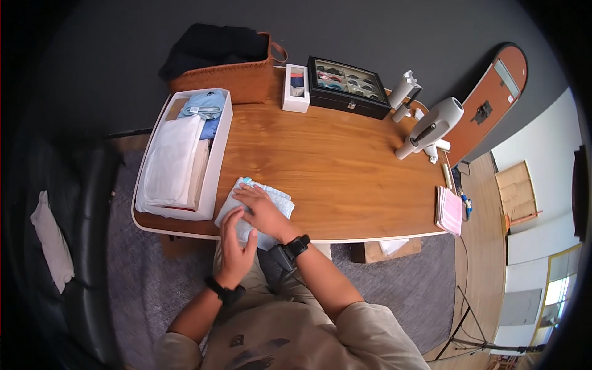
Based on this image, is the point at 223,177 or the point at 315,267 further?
the point at 223,177

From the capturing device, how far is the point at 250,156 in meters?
0.568

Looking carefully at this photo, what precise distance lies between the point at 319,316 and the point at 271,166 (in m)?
0.483

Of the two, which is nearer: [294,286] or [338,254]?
[294,286]

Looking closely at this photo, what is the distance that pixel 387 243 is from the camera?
1.124 meters

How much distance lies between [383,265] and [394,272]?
0.141 meters

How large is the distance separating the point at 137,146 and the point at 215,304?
1.747 metres

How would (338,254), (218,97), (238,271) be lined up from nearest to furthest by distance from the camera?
(238,271), (218,97), (338,254)

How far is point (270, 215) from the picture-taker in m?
0.434

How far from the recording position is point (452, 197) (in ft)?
2.117

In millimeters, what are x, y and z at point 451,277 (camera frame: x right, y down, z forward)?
(1785, 963, 1490)

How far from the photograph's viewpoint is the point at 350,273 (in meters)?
1.245

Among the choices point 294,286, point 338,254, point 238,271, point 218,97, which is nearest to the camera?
point 238,271

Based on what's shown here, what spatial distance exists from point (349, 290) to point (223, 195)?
1.360 feet

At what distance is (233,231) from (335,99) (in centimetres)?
57.2

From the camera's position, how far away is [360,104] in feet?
2.133

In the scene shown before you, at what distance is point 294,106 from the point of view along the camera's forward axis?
23.81 inches

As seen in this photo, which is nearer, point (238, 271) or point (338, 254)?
point (238, 271)

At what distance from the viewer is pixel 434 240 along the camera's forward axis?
4.930ft

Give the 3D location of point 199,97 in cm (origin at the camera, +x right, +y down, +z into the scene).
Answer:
(-29.4, -28.9, 45.9)

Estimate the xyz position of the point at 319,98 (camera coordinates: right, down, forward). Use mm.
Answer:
(79, -355, 639)

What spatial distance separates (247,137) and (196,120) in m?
0.198

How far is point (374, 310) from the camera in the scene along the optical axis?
1.093ft
